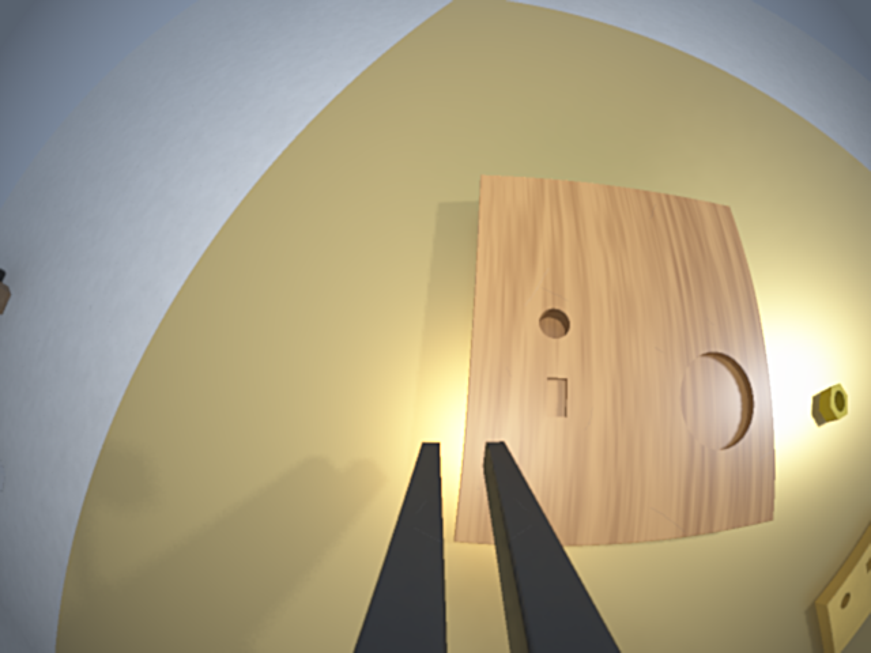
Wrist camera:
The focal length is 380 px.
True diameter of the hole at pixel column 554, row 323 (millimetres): 13 mm
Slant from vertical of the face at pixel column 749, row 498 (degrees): 90 deg
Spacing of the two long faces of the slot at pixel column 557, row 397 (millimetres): 8 mm
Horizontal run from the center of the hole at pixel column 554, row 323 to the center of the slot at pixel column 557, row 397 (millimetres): 29 mm
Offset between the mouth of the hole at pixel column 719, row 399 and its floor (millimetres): 5 mm
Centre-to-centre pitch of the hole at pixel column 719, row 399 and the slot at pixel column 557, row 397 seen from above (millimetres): 74 mm
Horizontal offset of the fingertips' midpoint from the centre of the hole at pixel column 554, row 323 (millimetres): 61 mm
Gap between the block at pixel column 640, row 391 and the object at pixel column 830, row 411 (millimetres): 62 mm
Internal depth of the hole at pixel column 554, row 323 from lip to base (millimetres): 10 mm
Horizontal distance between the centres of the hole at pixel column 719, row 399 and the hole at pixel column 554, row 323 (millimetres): 80 mm
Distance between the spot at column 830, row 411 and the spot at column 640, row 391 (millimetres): 139 mm
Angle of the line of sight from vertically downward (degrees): 21 deg
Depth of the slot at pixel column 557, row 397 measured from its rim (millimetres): 3 mm
